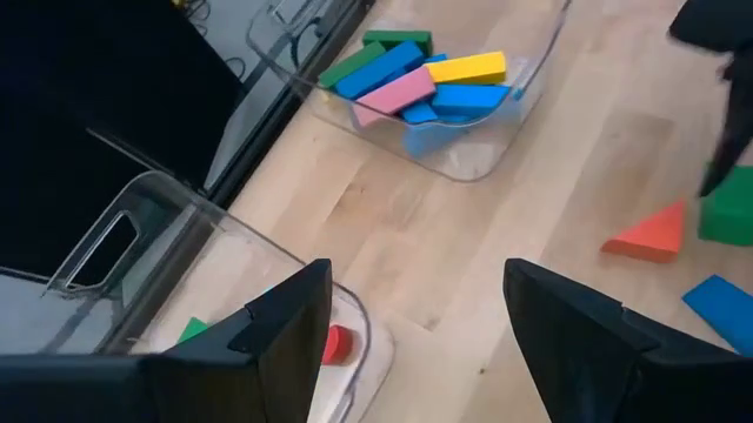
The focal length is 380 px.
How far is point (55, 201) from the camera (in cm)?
124.2
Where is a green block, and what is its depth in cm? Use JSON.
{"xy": [725, 225], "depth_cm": 26.3}
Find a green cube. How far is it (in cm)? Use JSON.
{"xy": [391, 39], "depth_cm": 40.6}
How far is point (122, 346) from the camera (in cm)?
37.6
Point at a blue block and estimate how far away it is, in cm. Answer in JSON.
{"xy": [718, 300], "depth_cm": 25.1}
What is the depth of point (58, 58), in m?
1.16
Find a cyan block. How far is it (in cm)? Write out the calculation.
Location: (466, 100)
Edges: (432, 101), (501, 101)
Apparent size = 501 - 432 = 69 px
Real size ~ 6.2 cm
Distance = focal length * real size / apparent size = 380 * 6.2 / 69 = 34.1 cm
